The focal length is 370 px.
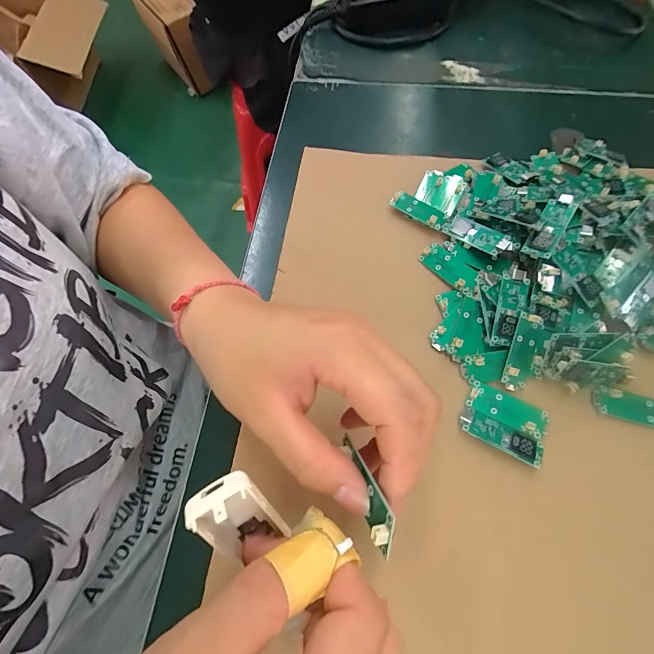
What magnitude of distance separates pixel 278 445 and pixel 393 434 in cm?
4.5

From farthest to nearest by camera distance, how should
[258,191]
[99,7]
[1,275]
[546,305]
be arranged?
[99,7] > [258,191] > [546,305] > [1,275]

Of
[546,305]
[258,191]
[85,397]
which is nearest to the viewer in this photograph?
[85,397]

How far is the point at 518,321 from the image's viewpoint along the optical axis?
241 millimetres

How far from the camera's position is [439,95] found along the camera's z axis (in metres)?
0.37

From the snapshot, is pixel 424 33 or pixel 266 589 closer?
pixel 266 589

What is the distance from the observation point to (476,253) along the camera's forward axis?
279 mm

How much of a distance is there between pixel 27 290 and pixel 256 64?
28.42 inches

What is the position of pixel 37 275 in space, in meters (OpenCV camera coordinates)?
(-0.137, -0.025, 0.174)

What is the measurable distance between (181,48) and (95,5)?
0.44 meters

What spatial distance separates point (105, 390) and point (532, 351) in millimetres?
261

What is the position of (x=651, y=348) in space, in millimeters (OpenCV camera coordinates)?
(219, 15, 248)

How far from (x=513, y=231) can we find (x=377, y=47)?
0.28 m

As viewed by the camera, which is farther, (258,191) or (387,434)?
(258,191)

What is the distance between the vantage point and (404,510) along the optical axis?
0.23m

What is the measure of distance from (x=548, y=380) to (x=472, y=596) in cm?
14.1

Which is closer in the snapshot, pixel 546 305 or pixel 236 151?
pixel 546 305

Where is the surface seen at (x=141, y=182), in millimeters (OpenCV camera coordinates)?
(-142, -110, 281)

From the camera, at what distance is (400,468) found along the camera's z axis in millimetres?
129

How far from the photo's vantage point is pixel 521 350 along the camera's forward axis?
9.60 inches

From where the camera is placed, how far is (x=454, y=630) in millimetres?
213

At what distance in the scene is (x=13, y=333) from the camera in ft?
0.52

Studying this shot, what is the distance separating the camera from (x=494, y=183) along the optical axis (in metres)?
0.30
